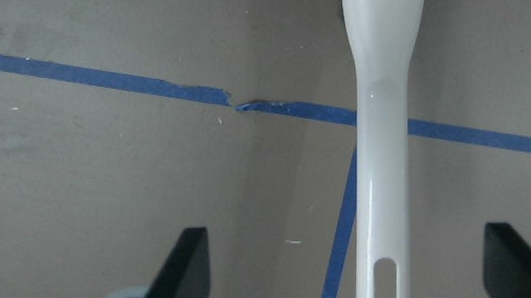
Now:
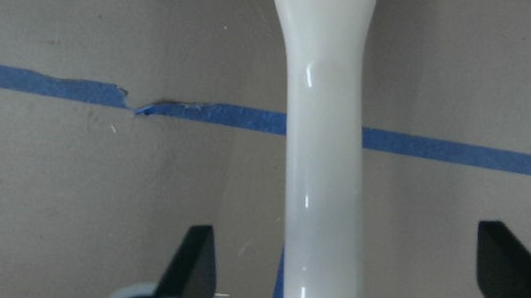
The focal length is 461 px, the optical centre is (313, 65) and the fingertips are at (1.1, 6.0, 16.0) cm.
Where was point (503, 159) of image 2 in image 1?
[506, 140]
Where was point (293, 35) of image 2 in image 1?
[362, 62]
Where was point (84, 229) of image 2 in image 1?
[196, 194]
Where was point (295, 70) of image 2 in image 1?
[363, 87]
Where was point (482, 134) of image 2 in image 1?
[490, 121]
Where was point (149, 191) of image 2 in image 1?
[244, 166]
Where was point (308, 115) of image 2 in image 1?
[372, 121]
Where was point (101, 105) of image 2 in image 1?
[211, 104]
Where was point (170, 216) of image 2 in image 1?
[259, 184]
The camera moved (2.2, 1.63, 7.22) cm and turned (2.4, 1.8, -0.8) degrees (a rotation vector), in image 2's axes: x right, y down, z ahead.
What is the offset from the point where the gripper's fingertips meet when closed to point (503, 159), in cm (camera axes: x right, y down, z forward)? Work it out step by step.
Same point in image 1: (506, 140)
Lens distortion: small, but the shift is too small to rely on once the turn is undone
Estimated depth ≈ 21.0 cm
Right of the camera = (x - centre x) * depth / focal length = (503 - 313) * 21.0 / 461 = 8.7 cm
Down from the camera = (y - centre y) * depth / focal length = (159 - 65) * 21.0 / 461 = 4.3 cm
Offset = (right, down, depth) - fingertips = (8.7, 4.3, 21.0) - (1.1, 6.0, 16.0) = (7.6, -1.7, 5.0) cm
If I closed now, would that point be between the fingertips? no
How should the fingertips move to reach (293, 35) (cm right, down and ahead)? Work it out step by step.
Same point in image 1: (362, 62)
Lens distortion: small
With the camera's turn undone = (362, 62) rotated by (-2.4, -1.8, 0.8) degrees = (347, 82)
Parallax in x = 347 - 293 = 54 px
Pixels from centre = 347 - 313 = 34 px
Depth = (focal length * move right - pixels from centre * move ahead) / parallax = (461 * 2.2 - 34 * 7.22) / 54 = (1014.2 - 245.48) / 54 = 768.72 / 54 = 14.2 cm
Right of the camera = (x - centre x) * depth / focal length = (293 - 313) * 14.2 / 461 = -0.6 cm
Down from the camera = (y - centre y) * depth / focal length = (35 - 65) * 14.2 / 461 = -0.9 cm
Offset = (right, down, depth) - fingertips = (-0.6, -0.9, 14.2) - (1.1, 6.0, 16.0) = (-1.7, -6.9, -1.8) cm
If I closed now, would that point be between the fingertips? no
